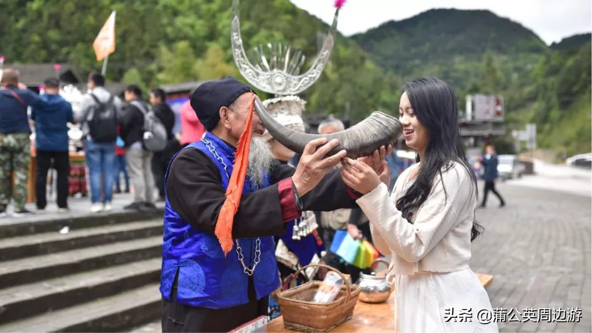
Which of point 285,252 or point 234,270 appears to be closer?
point 234,270

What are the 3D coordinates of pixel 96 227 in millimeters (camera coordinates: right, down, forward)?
(-2576, 790, 6430)

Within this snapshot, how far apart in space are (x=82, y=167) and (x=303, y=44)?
1244 inches

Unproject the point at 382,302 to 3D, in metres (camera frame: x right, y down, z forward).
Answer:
(0.58, 0.90, 3.29)

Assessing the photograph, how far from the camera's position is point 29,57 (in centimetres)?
4384

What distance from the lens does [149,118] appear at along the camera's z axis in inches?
291

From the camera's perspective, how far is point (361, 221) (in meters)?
4.56

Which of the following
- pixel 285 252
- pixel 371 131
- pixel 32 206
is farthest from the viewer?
pixel 32 206

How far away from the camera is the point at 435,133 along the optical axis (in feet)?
6.61

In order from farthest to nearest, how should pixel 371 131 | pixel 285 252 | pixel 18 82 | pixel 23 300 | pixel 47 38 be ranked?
pixel 47 38, pixel 18 82, pixel 23 300, pixel 285 252, pixel 371 131

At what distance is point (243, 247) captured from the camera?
213 cm

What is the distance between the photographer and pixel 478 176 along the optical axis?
26.7 meters

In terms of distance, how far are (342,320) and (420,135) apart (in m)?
1.25

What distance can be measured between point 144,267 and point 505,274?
4.97m

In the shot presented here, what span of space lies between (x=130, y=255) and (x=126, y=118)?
2.26 metres

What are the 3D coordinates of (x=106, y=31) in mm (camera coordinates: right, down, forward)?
(-3547, -2523, 9289)

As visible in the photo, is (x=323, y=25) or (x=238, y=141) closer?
(x=238, y=141)

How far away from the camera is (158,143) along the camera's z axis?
7.25 m

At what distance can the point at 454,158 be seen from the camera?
6.61 feet

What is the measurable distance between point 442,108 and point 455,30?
6.70 m

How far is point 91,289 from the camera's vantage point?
508 centimetres

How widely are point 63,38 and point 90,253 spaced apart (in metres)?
47.8
